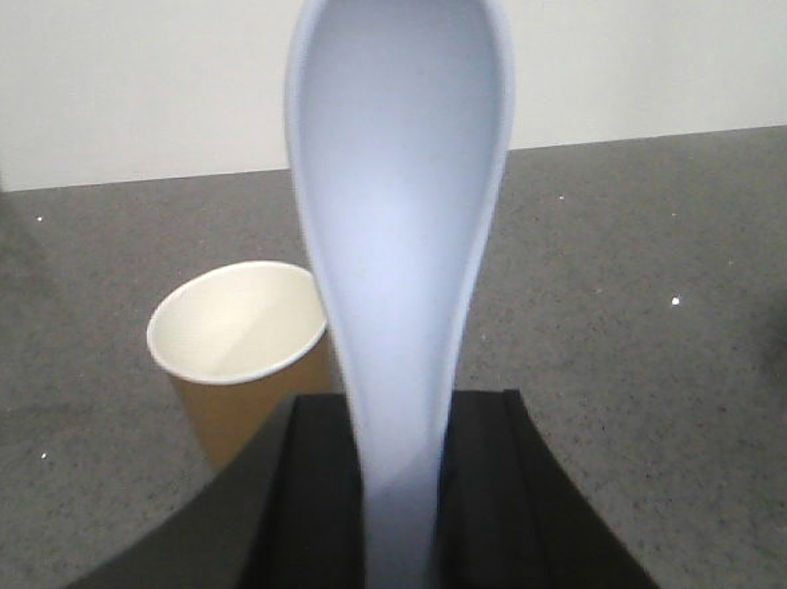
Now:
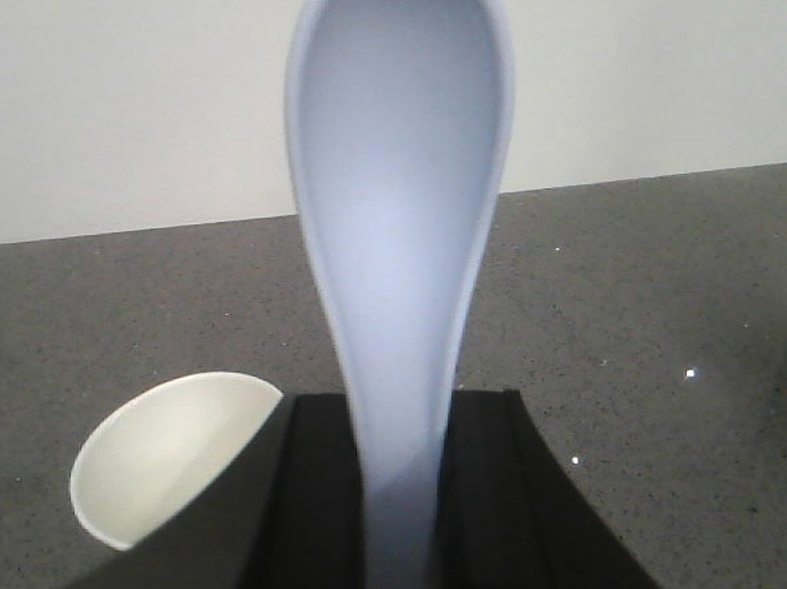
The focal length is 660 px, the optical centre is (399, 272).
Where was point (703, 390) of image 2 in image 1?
[685, 314]
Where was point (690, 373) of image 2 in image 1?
[675, 300]
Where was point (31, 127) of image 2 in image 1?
[83, 79]
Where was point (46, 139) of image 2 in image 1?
[96, 90]
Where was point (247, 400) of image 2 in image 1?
[292, 287]
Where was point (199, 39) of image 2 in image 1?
out of view
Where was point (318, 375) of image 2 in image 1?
hidden
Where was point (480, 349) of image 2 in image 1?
[487, 279]
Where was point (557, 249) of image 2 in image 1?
[561, 197]
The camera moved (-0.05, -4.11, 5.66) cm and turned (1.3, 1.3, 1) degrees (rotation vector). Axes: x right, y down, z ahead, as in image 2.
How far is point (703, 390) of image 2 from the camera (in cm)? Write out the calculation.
In image 1: (685, 314)
Lens distortion: small
Without the rotation = (685, 314) rotated by (-1.3, -1.3, -1) degrees = (669, 324)
Disparity in y = 324 - 390 = -66 px
Pixels from centre = 324 - 272 = 52 px
Depth = (focal length * move down - pixels from centre * move ahead) / disparity = (660 * (-4.11) - 52 * 5.66) / (-66) = (-2712.6 - 294.32) / (-66) = -3006.92 / (-66) = 45.6 cm
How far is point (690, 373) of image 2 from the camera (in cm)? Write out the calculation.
In image 1: (675, 300)
Lens distortion: small
Without the rotation = (675, 300) rotated by (-1.3, -1.3, -1) degrees = (658, 310)
Disparity in y = 310 - 373 = -63 px
Pixels from centre = 310 - 272 = 38 px
Depth = (focal length * move down - pixels from centre * move ahead) / disparity = (660 * (-4.11) - 38 * 5.66) / (-63) = (-2712.6 - 215.08) / (-63) = -2927.68 / (-63) = 46.5 cm
